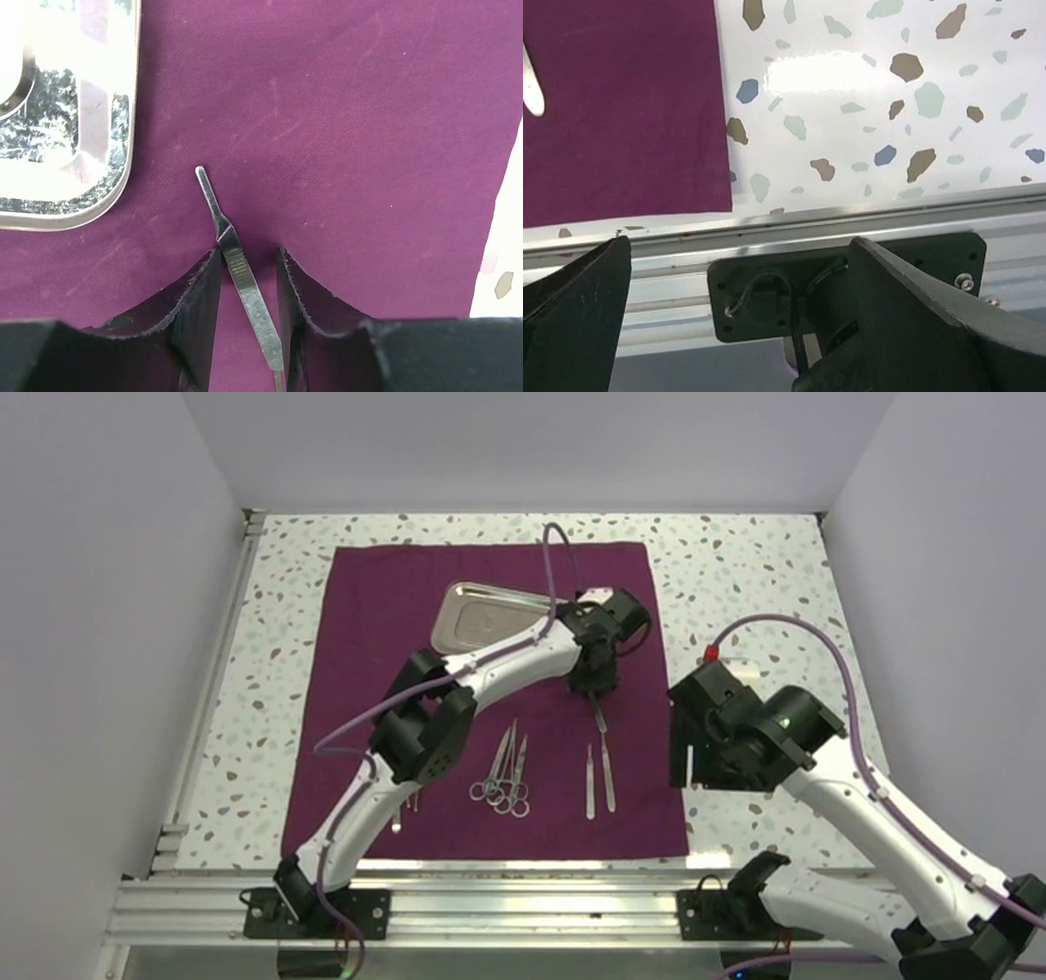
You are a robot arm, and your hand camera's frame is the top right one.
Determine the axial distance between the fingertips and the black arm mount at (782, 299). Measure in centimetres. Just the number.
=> 7.7
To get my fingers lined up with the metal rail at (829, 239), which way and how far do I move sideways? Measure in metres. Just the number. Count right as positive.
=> 0.061
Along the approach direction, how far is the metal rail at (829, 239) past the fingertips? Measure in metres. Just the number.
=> 0.103
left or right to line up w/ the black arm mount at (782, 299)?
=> right
